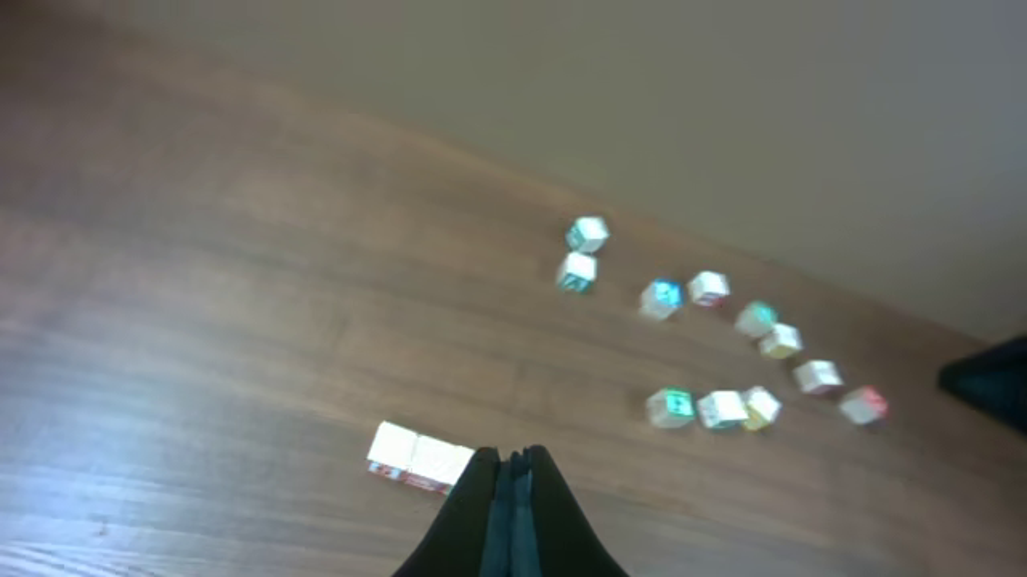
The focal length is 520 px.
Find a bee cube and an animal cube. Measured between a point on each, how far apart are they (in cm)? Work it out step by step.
Bee cube: at (722, 406), depth ≈ 52.5 cm
Animal cube: at (668, 406), depth ≈ 50.0 cm
Difference in the image plane ≈ 6.3 cm
Depth difference = 52.5 - 50.0 = 2.5 cm
Total distance = √(difference in the image plane² + depth difference²) = √(6.3² + 2.5²) = 6.8 cm
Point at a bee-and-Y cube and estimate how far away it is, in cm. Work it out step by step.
Position in the image: (661, 297)
Edges: (641, 299), (682, 299)
Size in the image = 682 - 641 = 41 px
True size ≈ 4.6 cm
Distance = focal length · true size / size in the image = 520 · 4.6 / 41 = 58.3 cm
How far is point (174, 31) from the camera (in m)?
0.57
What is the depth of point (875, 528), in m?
0.54
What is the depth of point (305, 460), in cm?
39.0
